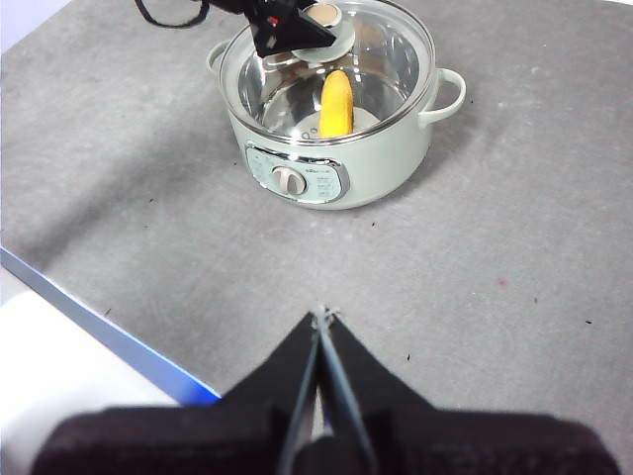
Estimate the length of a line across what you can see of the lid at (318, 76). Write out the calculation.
Actual span ≈ 23.4 cm
Endpoints: (228, 106), (431, 40)
Span in pixels = √((431 − 228)² + (106 − 40)²) = 213 px
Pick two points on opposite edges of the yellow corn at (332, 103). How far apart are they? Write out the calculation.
Actual span ≈ 3.9 cm
Endpoints: (321, 103), (352, 103)
Span in pixels = 352 − 321 = 31 px
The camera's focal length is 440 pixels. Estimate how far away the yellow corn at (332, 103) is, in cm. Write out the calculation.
Distance = focal length × actual span / span in pixels = 440 × 3.9 / 31 = 55.4 cm
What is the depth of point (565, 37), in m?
0.66
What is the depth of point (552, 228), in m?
0.51
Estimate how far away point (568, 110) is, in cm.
59.2
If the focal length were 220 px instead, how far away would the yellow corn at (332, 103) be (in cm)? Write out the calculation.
Distance = focal length × actual span / span in pixels = 220 × 3.9 / 31 = 27.7 cm
